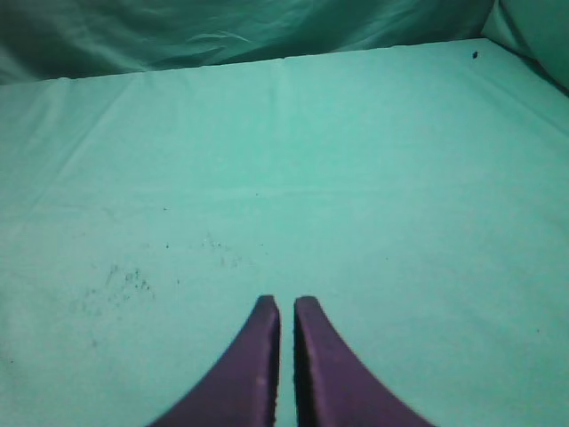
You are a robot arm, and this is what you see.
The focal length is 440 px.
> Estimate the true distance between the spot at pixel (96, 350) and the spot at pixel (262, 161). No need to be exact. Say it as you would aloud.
twenty-three centimetres
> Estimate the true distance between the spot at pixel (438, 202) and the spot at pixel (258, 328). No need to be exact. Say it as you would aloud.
thirty centimetres
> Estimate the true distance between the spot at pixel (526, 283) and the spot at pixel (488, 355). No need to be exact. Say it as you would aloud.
six centimetres
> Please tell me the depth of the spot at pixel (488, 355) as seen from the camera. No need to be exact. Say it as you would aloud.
twenty-five centimetres
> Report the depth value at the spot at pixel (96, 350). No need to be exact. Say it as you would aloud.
twenty-nine centimetres
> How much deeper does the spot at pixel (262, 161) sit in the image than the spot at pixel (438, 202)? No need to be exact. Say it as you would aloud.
nine centimetres
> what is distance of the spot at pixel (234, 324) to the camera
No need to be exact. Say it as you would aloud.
twenty-nine centimetres
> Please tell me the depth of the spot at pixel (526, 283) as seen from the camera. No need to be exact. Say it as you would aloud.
twenty-nine centimetres
